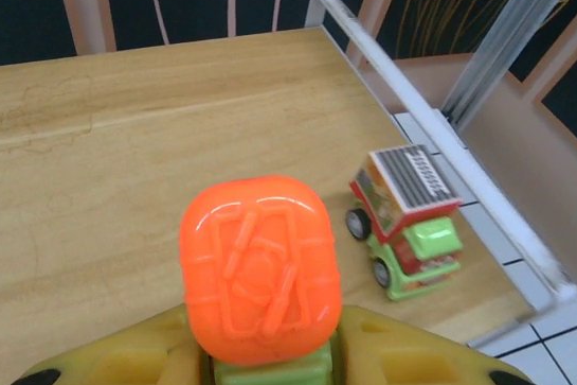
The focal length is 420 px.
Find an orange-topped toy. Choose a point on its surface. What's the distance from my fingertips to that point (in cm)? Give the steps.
Where the fingertips would meet: pixel (268, 326), depth ≈ 9.4 cm
Orange-topped toy: pixel (263, 297), depth ≈ 6.7 cm
Ahead = object depth - fingertip depth = 6.7 - 9.4 = -2.7 cm
Right of the fingertips ≈ -0.1 cm
Down from the fingertips ≈ -1.4 cm
Distance = √(ahead² + right² + down²) = √((-2.7)² + (-0.1)² + (-1.4)²) = 3.0 cm
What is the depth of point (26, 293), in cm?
14.7
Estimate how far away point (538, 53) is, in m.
0.63
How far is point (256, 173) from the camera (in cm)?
19.2
